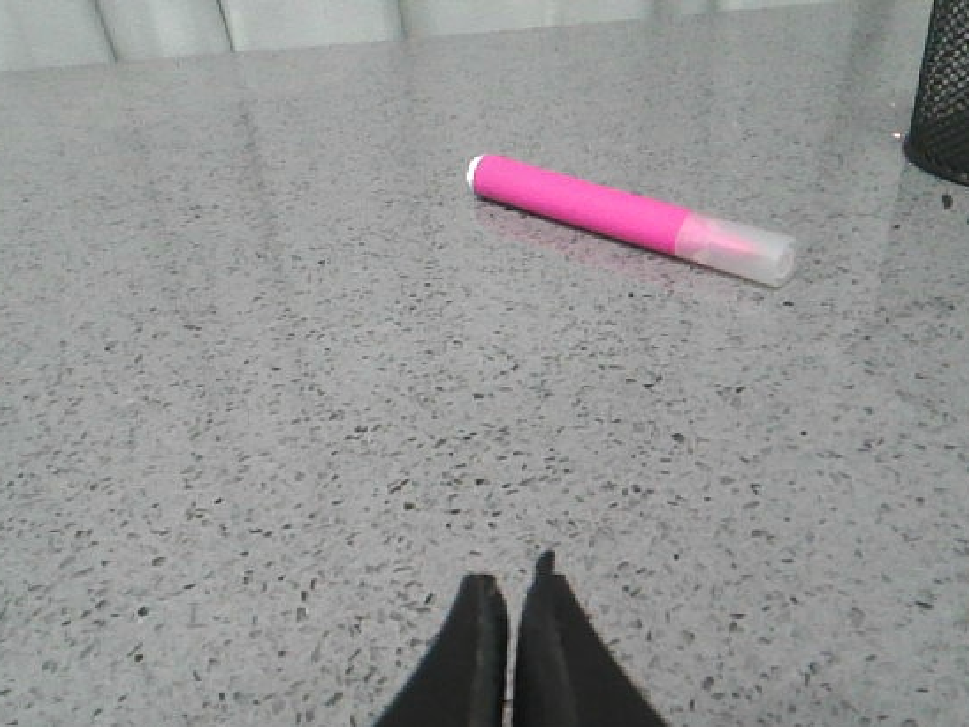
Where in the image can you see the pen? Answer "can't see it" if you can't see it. 628,216
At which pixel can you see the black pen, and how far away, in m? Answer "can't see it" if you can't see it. can't see it
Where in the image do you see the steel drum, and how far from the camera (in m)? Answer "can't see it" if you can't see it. can't see it
